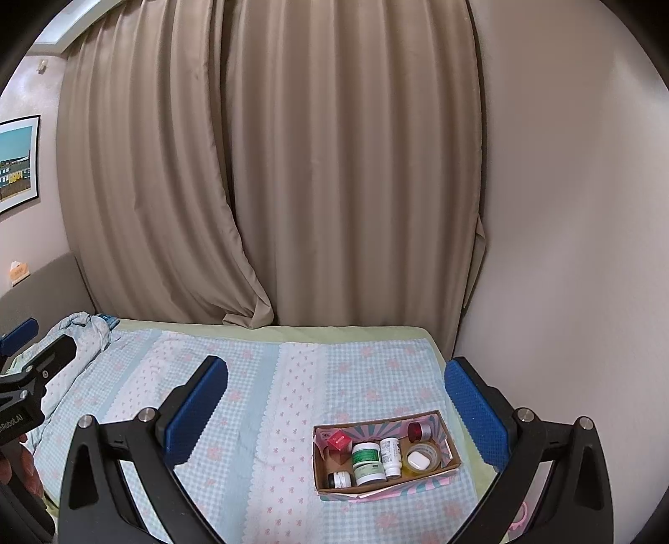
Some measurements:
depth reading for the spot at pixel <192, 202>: 0.80 metres
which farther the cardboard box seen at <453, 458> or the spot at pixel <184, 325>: the spot at pixel <184, 325>
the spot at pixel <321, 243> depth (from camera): 0.96 metres
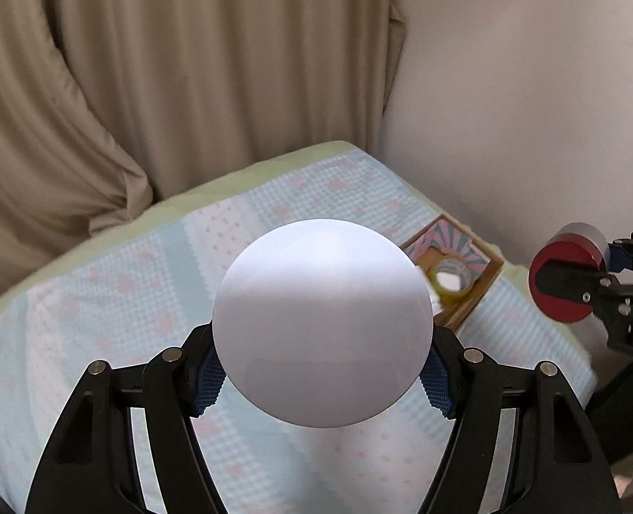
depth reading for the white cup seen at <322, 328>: 0.08 metres
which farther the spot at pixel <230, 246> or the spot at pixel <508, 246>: the spot at pixel <508, 246>
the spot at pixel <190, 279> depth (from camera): 0.50 metres
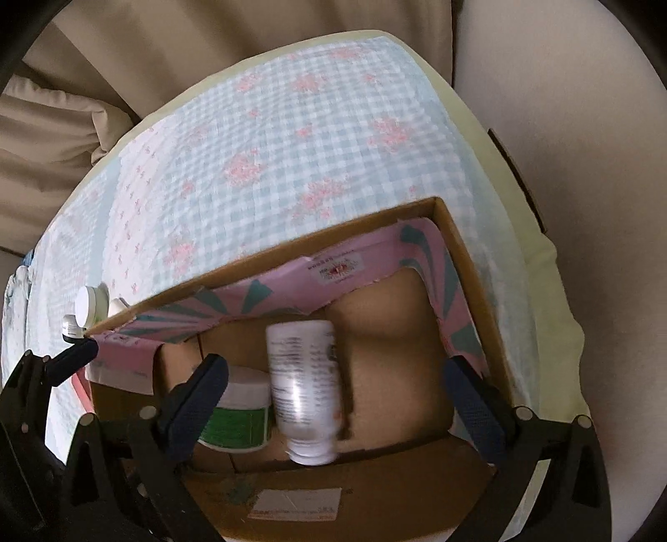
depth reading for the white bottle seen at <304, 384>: 0.16 metres
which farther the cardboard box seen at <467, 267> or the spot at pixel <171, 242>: the spot at pixel <171, 242>
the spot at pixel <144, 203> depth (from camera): 0.30 metres
